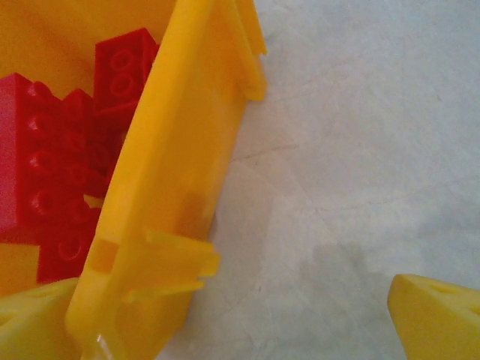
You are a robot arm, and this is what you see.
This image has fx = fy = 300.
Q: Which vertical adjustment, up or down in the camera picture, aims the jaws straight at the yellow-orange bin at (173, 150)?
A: up
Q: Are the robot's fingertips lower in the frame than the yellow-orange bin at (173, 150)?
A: yes
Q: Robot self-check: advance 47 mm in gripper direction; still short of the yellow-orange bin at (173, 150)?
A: no
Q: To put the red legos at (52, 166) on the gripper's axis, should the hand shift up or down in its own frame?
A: up
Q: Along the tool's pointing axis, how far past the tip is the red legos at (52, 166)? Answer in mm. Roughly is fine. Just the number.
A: 33
